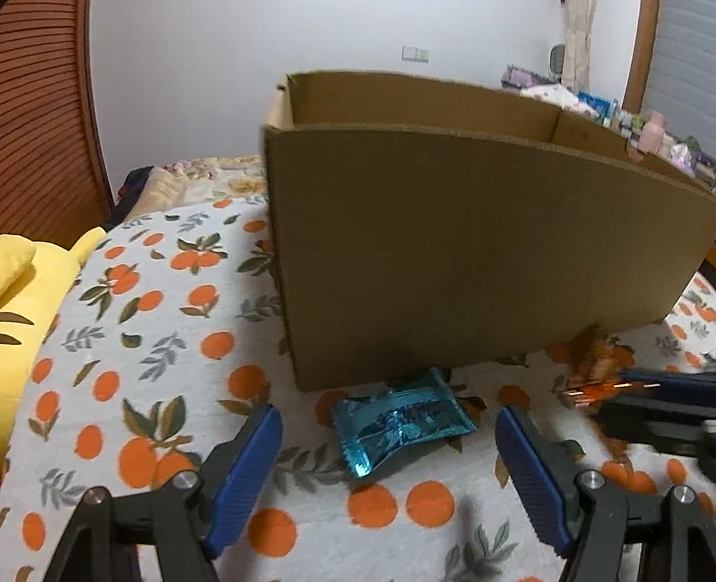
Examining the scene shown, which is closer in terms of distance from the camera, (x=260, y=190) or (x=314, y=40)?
(x=260, y=190)

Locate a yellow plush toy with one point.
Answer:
(4, 326)

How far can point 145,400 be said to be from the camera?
155 mm

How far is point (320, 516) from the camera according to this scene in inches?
4.66

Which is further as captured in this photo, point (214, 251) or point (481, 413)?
point (214, 251)

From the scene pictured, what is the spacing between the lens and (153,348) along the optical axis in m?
0.18

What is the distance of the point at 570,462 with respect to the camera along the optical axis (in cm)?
7.2

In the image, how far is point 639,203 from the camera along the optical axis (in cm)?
11.8

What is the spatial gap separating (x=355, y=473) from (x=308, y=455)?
0.084 ft

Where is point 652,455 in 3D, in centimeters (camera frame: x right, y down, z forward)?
(16.6, 9.1, 12.7)

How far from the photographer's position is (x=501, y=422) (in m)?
0.10

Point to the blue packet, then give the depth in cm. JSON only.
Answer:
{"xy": [402, 422], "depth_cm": 13.9}

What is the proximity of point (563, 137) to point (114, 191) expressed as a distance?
2.34 meters

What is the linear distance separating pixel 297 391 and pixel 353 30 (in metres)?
2.05

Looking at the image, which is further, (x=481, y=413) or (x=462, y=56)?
(x=462, y=56)

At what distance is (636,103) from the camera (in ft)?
4.10

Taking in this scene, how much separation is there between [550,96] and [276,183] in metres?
2.07

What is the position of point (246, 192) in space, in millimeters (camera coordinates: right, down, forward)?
(-353, -311, 1026)

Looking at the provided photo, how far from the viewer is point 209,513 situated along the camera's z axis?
0.206 ft
